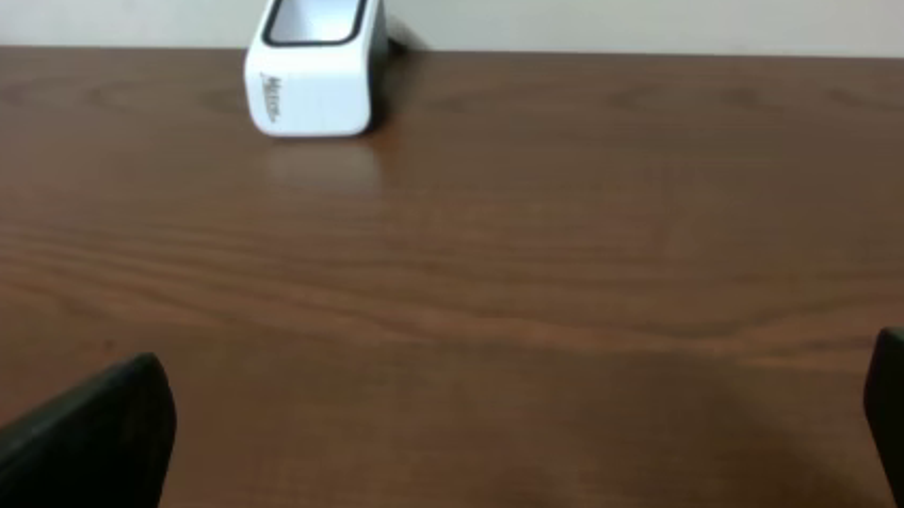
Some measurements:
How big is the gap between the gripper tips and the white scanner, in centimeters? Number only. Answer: 41.3
